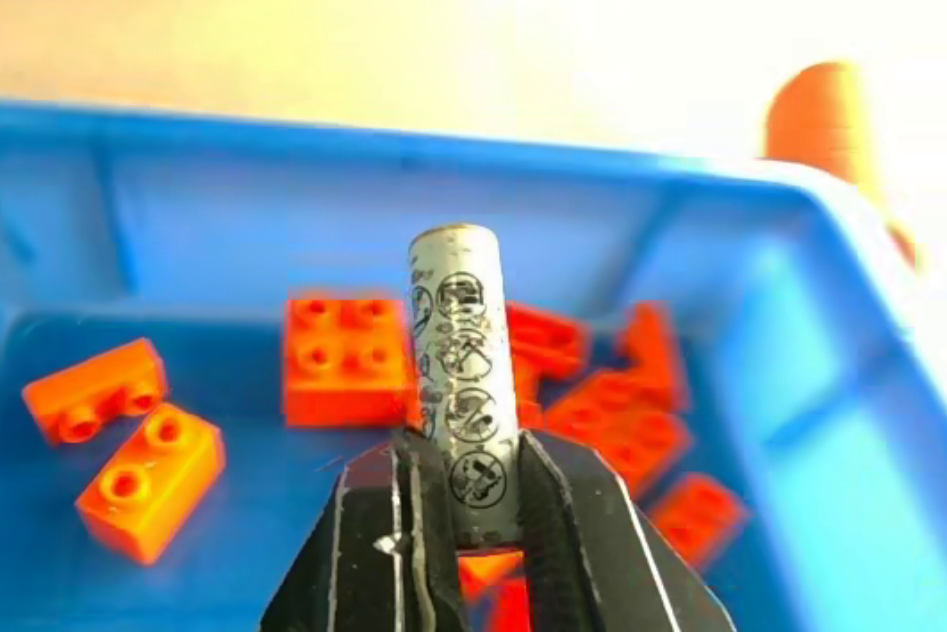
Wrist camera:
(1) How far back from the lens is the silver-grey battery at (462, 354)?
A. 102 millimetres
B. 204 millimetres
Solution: A. 102 millimetres
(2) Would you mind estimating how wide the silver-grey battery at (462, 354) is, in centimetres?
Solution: 1.3 centimetres
